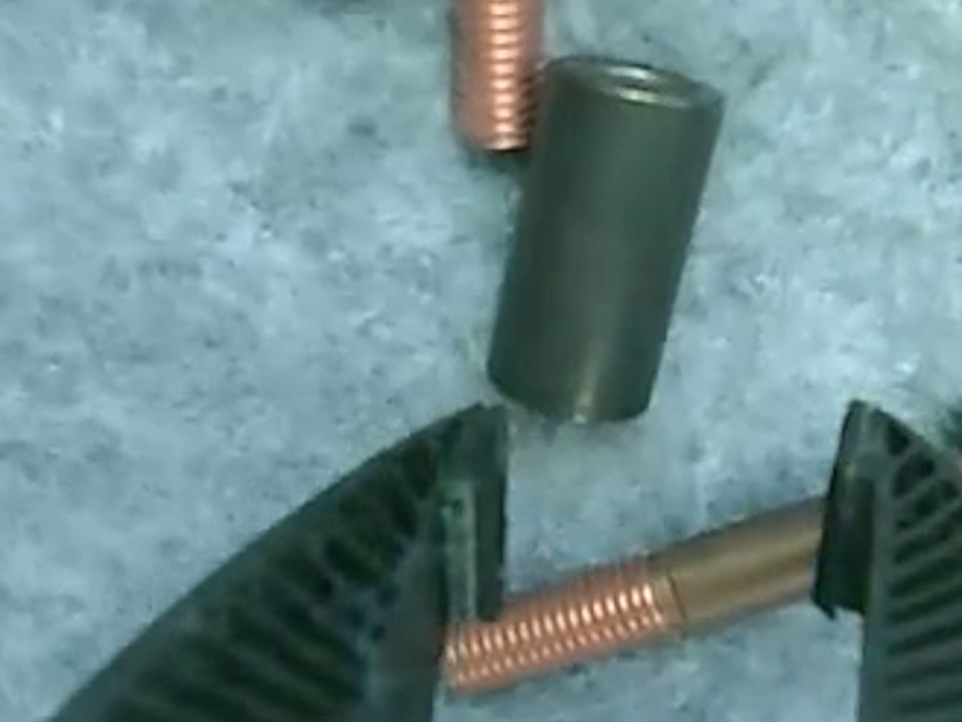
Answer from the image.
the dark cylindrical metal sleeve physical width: 1.7 cm
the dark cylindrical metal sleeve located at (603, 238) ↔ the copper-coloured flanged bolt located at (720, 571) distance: 4.2 cm
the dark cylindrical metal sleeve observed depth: 12.6 cm
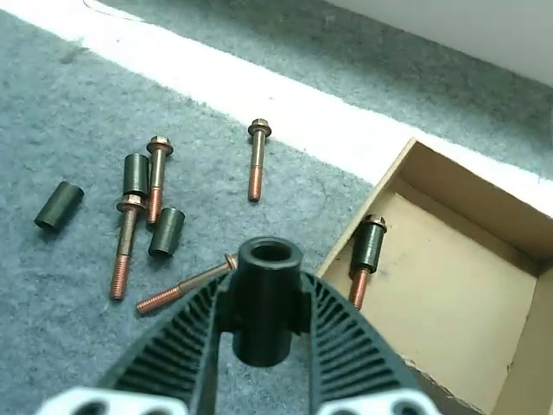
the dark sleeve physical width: 2.1 cm
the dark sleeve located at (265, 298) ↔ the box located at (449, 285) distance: 23.2 cm
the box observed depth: 29.6 cm
